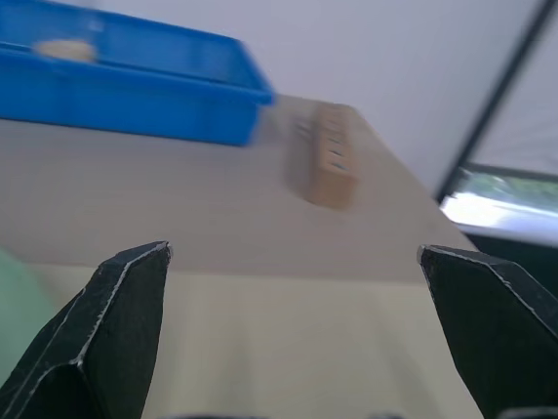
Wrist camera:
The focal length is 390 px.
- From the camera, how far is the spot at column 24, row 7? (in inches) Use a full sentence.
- The spot at column 24, row 7 sits 16.7 in from the camera.
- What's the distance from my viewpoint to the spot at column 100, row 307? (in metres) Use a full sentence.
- The spot at column 100, row 307 is at a depth of 0.063 m.
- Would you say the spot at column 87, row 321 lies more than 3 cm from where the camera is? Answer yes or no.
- yes
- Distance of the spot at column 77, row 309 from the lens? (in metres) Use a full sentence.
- The camera sees the spot at column 77, row 309 at a depth of 0.063 m.
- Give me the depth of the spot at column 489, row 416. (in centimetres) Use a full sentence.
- The spot at column 489, row 416 has a depth from the camera of 7.4 cm.
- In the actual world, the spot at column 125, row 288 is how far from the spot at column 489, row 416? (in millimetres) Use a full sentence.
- The spot at column 489, row 416 lies at a distance from the spot at column 125, row 288 of about 73 mm.
